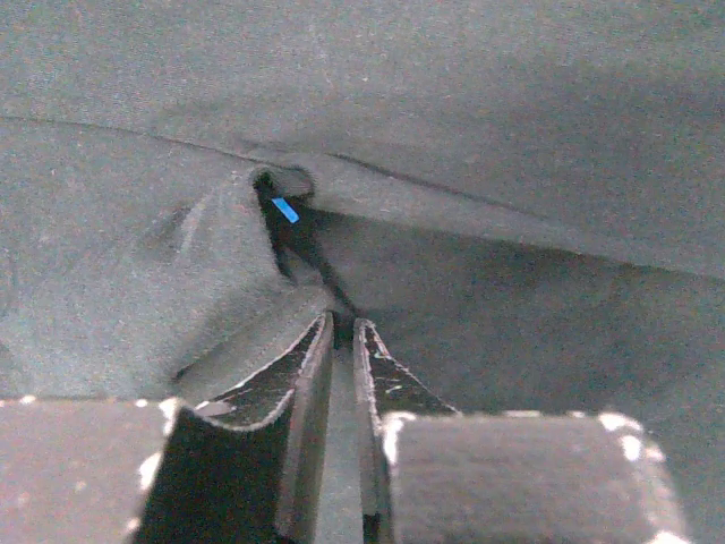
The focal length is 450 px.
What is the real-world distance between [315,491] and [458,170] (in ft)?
0.323

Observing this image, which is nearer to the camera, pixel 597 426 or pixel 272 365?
pixel 597 426

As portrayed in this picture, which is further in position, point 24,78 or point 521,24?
point 24,78

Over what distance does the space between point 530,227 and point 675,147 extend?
4.3 cm

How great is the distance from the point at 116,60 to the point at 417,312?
125 millimetres

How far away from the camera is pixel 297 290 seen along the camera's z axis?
14.7 cm

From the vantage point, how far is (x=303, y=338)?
4.75 inches

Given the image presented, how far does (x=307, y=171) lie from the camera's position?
117mm

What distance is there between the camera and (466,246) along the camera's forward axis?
5.47 inches

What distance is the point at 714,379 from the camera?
0.139 meters

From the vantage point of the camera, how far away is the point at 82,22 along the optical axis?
0.445 feet

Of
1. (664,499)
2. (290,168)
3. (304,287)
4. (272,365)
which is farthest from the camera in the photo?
(304,287)

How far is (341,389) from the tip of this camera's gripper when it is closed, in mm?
26

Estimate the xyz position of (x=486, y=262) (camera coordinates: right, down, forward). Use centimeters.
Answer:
(4.0, -0.4, 13.9)

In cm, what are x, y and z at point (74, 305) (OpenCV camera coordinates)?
(-8.6, 0.9, 13.2)

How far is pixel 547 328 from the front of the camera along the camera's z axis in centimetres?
14.2

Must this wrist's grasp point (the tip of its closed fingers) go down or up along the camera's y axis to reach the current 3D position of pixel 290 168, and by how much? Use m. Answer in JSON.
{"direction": "up", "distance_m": 0.047}

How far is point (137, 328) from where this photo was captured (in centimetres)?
11.6

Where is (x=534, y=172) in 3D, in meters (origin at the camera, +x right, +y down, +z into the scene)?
(0.051, -0.030, 0.129)

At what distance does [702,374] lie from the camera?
0.455 ft

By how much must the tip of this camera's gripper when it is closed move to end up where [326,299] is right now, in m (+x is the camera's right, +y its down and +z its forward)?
(-0.005, -0.009, -0.001)

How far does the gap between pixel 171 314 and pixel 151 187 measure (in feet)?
0.193

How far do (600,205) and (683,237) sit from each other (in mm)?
26

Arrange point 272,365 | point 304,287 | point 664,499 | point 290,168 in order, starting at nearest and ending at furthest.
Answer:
point 664,499, point 272,365, point 290,168, point 304,287

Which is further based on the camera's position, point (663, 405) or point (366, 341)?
point (663, 405)

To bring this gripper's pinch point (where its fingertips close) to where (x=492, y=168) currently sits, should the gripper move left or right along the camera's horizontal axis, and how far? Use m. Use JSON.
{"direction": "right", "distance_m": 0.045}

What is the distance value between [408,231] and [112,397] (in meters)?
0.103
